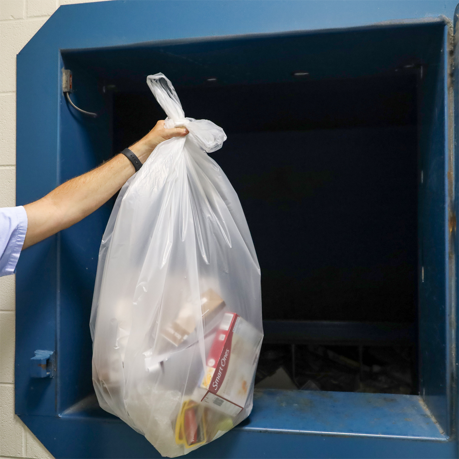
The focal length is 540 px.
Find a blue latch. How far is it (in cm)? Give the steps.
Location: (42, 364)
Edge pixels: (38, 377), (47, 350)
Apparent span = √((47 − 38)² + (377 − 350)²) = 28 px
Real span ≈ 5.5 cm
Distance from the camera = focal length × real span ÷ apparent span = 540 × 5.5 ÷ 28 = 106.1 cm
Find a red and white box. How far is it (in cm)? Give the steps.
Location: (231, 365)
Edge pixels: (222, 412), (240, 316)
Apparent span = √((240 − 222)² + (412 − 316)²) = 98 px
Real span ≈ 17.3 cm
Distance from the camera = focal length × real span ÷ apparent span = 540 × 17.3 ÷ 98 = 95.3 cm
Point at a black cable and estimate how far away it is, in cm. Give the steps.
Location: (79, 109)
Edge pixels: (63, 93), (96, 117)
Apparent span = √((96 − 63)² + (117 − 93)²) = 41 px
Real span ≈ 8.7 cm
Distance from the camera = focal length × real span ÷ apparent span = 540 × 8.7 ÷ 41 = 114.6 cm
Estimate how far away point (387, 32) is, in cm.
100.7
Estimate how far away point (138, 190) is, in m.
0.98
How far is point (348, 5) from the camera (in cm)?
100.2
